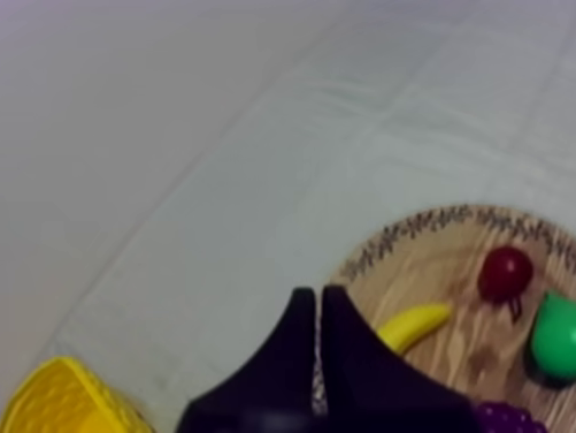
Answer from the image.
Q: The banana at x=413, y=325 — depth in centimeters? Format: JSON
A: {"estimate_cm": 39.6}
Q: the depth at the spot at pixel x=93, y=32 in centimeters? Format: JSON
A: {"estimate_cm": 49.9}
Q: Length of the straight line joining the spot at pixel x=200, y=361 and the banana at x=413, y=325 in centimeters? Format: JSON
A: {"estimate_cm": 24.3}
